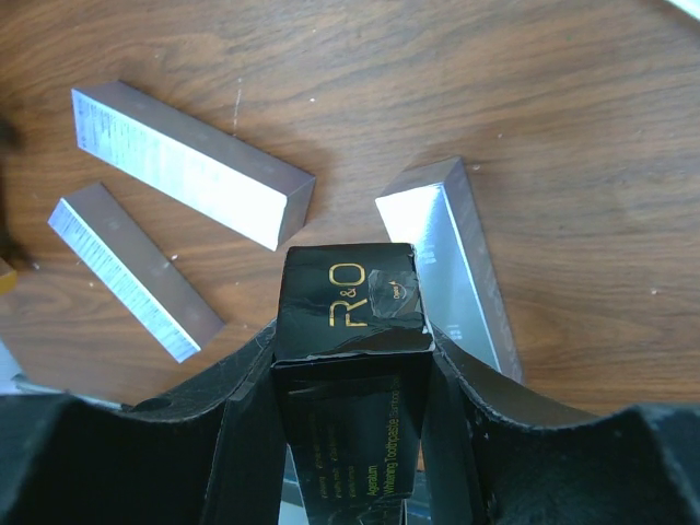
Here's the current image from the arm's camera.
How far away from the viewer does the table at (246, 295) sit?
37.5 centimeters.

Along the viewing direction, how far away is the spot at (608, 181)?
22.0 centimeters.

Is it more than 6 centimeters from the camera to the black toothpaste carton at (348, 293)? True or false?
True.

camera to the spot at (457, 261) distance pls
22.7 centimeters.

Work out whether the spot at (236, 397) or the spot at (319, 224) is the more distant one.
The spot at (319, 224).

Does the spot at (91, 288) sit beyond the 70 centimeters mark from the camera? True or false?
False.

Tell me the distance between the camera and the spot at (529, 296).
27.0 centimeters.

